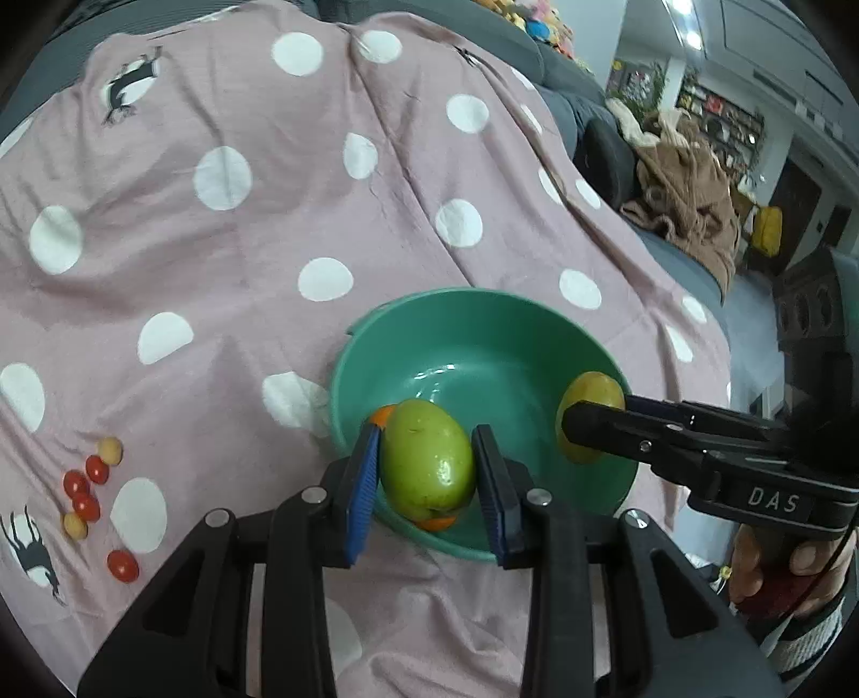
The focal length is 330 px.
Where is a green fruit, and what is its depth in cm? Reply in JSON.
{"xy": [428, 473], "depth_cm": 9.4}
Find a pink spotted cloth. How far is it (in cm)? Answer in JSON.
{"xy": [246, 180], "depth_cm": 28.0}
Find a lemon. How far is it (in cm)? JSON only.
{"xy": [591, 386], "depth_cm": 14.0}
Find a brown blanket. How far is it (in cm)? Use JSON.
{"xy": [684, 202], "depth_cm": 74.6}
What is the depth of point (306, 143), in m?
0.32
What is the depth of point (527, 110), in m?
0.48
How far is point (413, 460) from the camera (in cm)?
9.7
